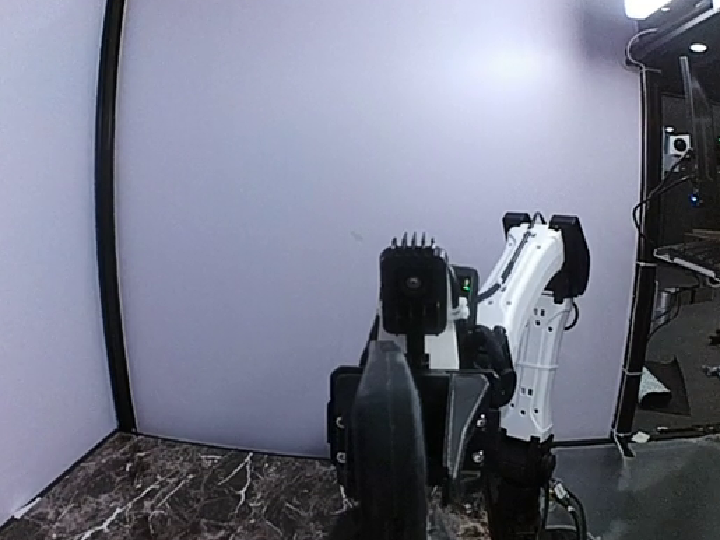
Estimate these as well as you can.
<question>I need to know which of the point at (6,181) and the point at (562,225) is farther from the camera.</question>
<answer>The point at (6,181).</answer>
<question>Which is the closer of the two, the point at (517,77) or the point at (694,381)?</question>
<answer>The point at (517,77).</answer>
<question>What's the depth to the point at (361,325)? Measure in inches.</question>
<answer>33 inches.</answer>
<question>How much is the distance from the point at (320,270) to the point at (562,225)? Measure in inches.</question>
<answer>17 inches.</answer>
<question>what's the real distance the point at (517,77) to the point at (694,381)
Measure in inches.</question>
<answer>125 inches.</answer>
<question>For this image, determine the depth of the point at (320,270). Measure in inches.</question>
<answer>33 inches.</answer>
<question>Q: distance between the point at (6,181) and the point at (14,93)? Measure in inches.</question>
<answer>6 inches.</answer>
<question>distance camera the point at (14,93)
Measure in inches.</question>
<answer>23 inches.</answer>
